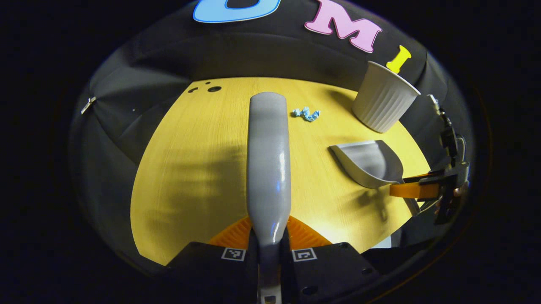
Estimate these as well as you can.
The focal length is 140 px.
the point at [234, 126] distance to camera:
0.317 meters
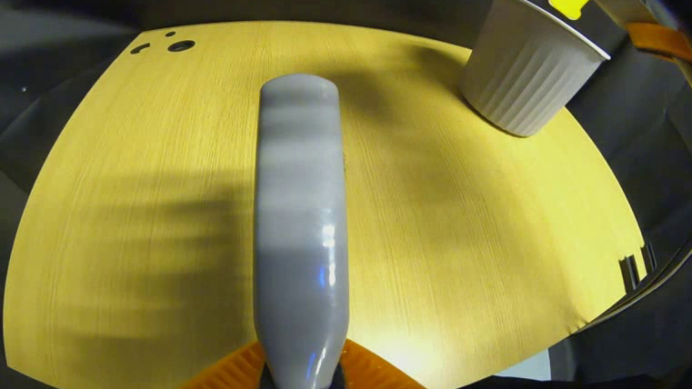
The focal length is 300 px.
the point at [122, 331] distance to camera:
0.173 meters
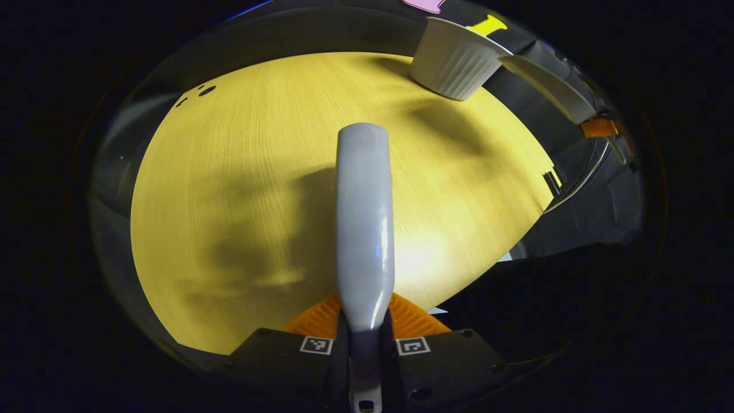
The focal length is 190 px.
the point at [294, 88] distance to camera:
0.249 meters
